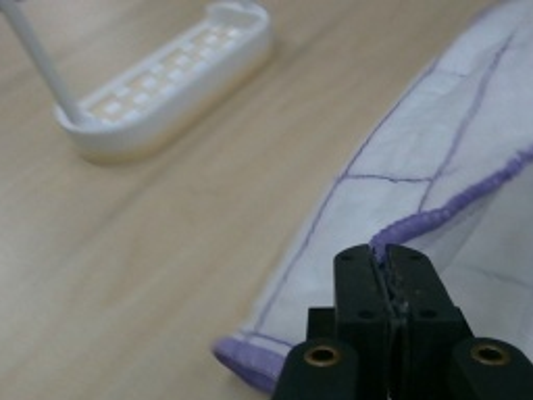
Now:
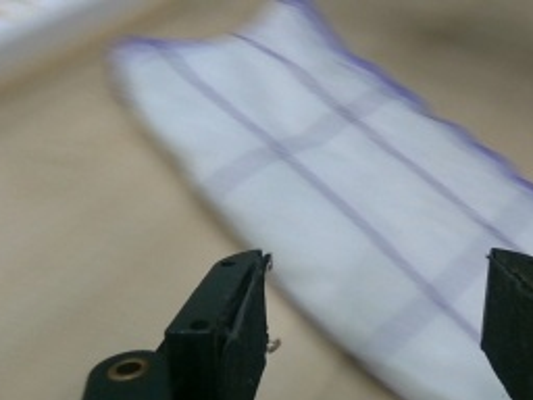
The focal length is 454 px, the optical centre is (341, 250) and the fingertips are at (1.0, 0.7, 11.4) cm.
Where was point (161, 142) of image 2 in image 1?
[288, 158]
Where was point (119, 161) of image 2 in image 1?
[259, 178]
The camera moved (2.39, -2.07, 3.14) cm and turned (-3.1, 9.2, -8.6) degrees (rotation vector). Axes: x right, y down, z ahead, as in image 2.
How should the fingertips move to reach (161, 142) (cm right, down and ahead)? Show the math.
Same point in image 1: (288, 158)
Lens distortion: small
With the camera's turn undone = (288, 158) rotated by (3.1, -9.2, 8.6) degrees = (228, 116)
Parallax in x = 228 - 161 = 67 px
Pixels from centre = 228 - 341 = -113 px
Depth = (focal length · move right - pixels from centre · move ahead) / parallax = (454 · 2.39 - (-113) · 3.14) / 67 = (1085.06 - (-354.82)) / 67 = 1439.88 / 67 = 21.5 cm
Right of the camera = (x - centre x) · depth / focal length = (161 - 341) · 21.5 / 454 = -8.5 cm
Down from the camera = (y - centre y) · depth / focal length = (142 - 250) · 21.5 / 454 = -5.1 cm
From the fingertips = (right, down, depth) - fingertips = (-8.5, -5.1, 21.5) - (1.0, 0.7, 11.4) = (-9.5, -5.8, 10.1) cm
Between the fingers? no
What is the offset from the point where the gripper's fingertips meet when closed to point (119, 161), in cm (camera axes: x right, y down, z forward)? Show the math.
Same point in image 1: (259, 178)
Lens distortion: small
With the camera's turn undone = (259, 178) rotated by (3.1, -9.2, 8.6) degrees = (194, 131)
Parallax in x = 194 - 119 = 75 px
Pixels from centre = 194 - 341 = -147 px
Depth = (focal length · move right - pixels from centre · move ahead) / parallax = (454 · 2.39 - (-147) · 3.14) / 75 = (1085.06 - (-461.58)) / 75 = 1546.64 / 75 = 20.6 cm
Right of the camera = (x - centre x) · depth / focal length = (119 - 341) · 20.6 / 454 = -10.1 cm
Down from the camera = (y - centre y) · depth / focal length = (161 - 250) · 20.6 / 454 = -4.0 cm
From the fingertips = (right, down, depth) - fingertips = (-10.1, -4.0, 20.6) - (1.0, 0.7, 11.4) = (-11.1, -4.7, 9.2) cm
Between the fingers? no
